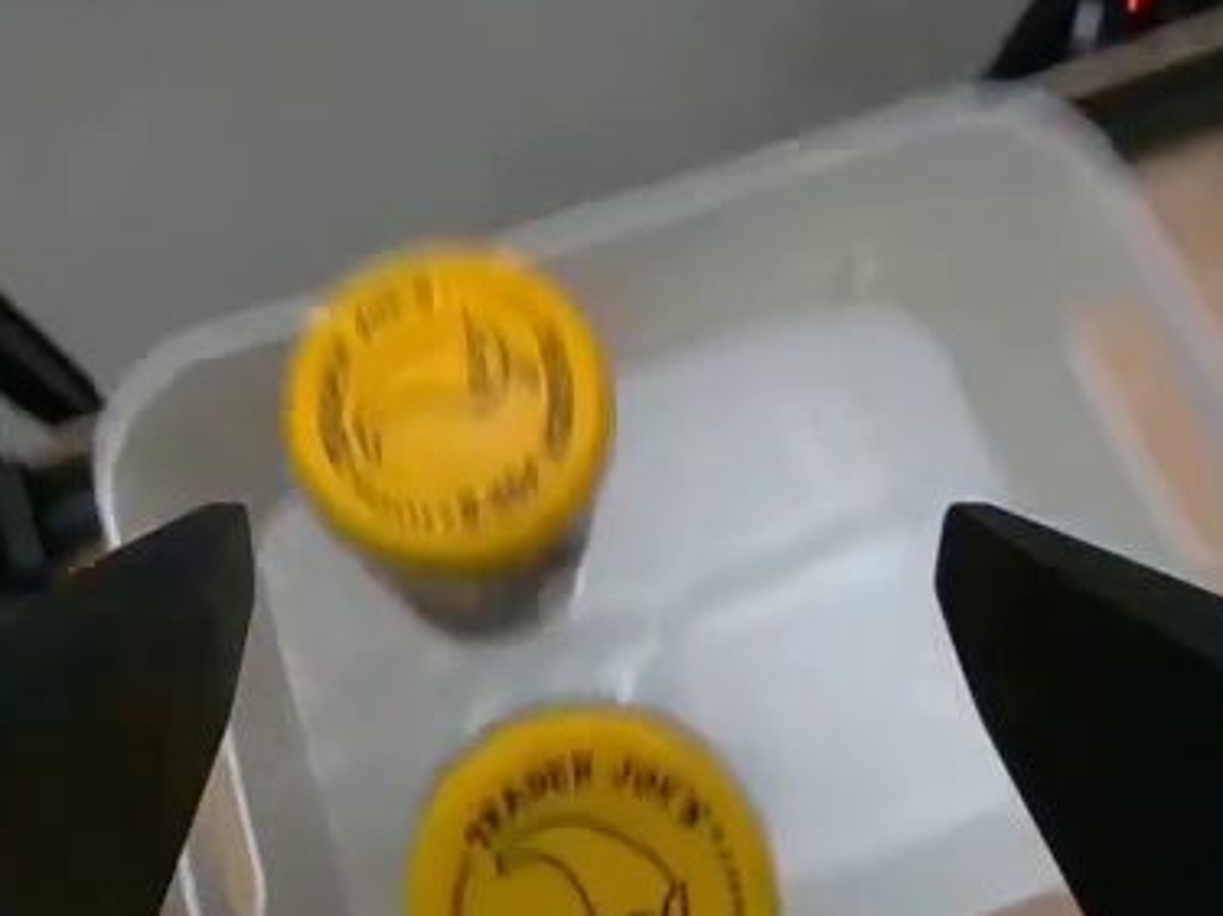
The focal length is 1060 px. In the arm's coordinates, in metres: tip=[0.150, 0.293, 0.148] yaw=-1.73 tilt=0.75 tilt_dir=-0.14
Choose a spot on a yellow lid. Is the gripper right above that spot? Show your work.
Yellow lid: at (445, 399)
Spot straight below the gripper: (552, 715)
Gap right in the picture: about -0.018 m
Gap up in the picture: about 0.034 m
Picture right, in the arm's axes = (cos(yaw), sin(yaw)) = (cos(-1.73), sin(-1.73)) = (-0.159, -0.987)
Picture up, in the arm's axes = (-sin(yaw), cos(yaw)) = (0.987, -0.159)
Move = gap right * picture right + gap up * picture up = -0.018 * (-0.159, -0.987) + 0.034 * (0.987, -0.159) = (0.036, 0.012) m
Goal = tip + move = (0.150, 0.293) + (0.036, 0.012) = (0.186, 0.305) m
Distance to move = sqrt(0.036^2 + 0.012^2) = 0.038 m
Lined up (within 0.02 m)? 0.038 >= 0.02, so no
